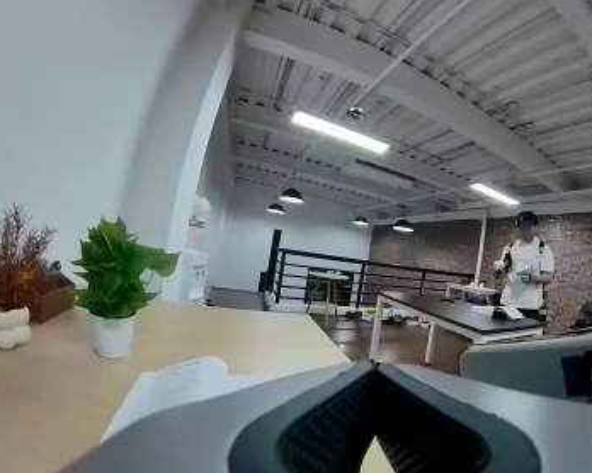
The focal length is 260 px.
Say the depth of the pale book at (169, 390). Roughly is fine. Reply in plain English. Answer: The distance between the lens and the pale book at (169, 390) is 45 centimeters.
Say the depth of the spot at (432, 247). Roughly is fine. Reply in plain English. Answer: The distance between the lens and the spot at (432, 247) is 535 centimeters.
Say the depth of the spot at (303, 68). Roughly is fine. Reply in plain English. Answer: The distance between the lens and the spot at (303, 68) is 266 centimeters.
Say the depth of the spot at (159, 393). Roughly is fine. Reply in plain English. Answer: The distance between the lens and the spot at (159, 393) is 43 centimeters.
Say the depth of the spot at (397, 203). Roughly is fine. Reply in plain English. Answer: The distance between the lens and the spot at (397, 203) is 521 centimeters.
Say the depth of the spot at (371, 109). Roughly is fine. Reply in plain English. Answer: The distance between the lens and the spot at (371, 109) is 310 centimeters.
